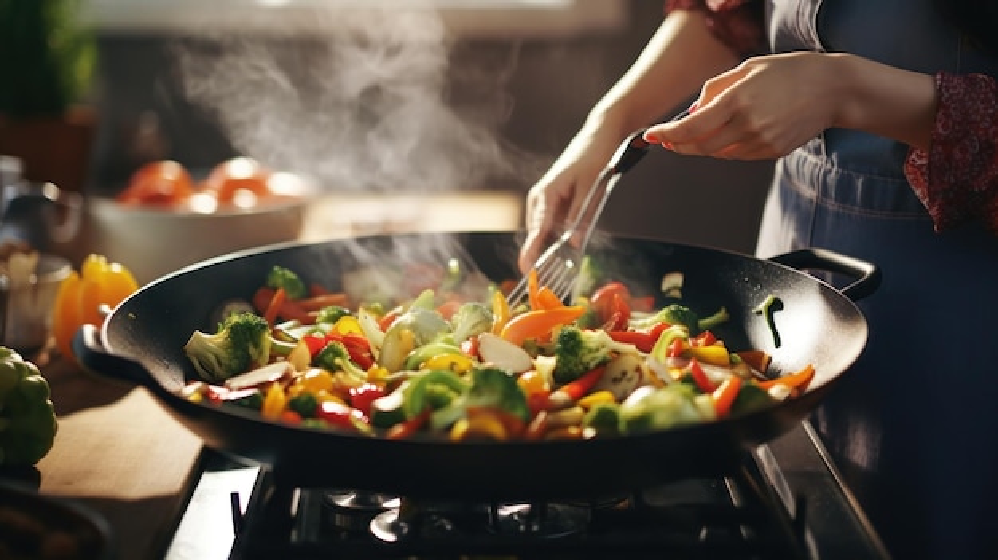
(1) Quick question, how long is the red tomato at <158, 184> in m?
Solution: Roughly 0.07m.
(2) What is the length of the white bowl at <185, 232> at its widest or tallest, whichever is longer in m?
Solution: 0.20m or so.
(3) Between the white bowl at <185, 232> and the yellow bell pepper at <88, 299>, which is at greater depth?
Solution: The more distant is the white bowl.
